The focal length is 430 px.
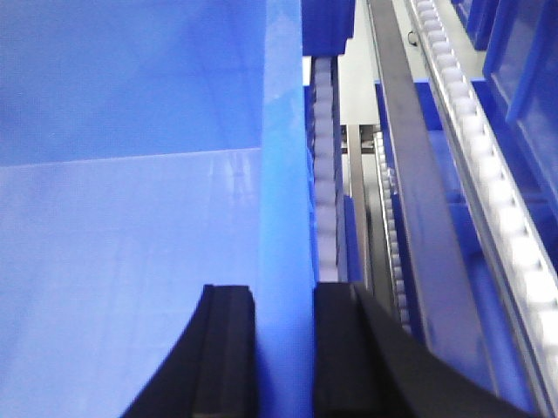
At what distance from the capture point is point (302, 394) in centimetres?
9.2

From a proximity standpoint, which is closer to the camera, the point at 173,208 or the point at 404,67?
the point at 173,208

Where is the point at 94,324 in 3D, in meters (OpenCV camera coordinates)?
(-0.118, 0.083, 0.279)

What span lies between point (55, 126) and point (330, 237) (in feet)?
0.782

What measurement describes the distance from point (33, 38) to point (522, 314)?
394mm

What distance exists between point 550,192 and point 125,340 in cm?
39.2

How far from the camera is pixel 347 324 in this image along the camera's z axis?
0.310 feet

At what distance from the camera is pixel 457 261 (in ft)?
1.096

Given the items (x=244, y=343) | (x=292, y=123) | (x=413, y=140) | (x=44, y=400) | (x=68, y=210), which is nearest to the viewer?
(x=244, y=343)

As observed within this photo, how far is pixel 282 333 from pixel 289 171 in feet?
0.175

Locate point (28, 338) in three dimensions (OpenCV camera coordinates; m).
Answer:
(-0.155, 0.089, 0.270)

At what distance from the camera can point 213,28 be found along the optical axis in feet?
0.895

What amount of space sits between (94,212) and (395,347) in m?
0.296

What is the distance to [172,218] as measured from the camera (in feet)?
1.035

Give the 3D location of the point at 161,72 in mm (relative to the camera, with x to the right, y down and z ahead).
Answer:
(-75, -80, 280)

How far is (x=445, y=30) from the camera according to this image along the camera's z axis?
0.611 metres

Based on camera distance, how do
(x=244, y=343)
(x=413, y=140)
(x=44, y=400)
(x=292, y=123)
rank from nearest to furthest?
1. (x=244, y=343)
2. (x=292, y=123)
3. (x=44, y=400)
4. (x=413, y=140)

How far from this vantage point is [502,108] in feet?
1.730

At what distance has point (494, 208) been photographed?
404 mm

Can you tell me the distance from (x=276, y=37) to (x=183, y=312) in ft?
0.585

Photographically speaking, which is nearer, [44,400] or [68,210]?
[44,400]

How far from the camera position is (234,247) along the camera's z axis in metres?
0.300
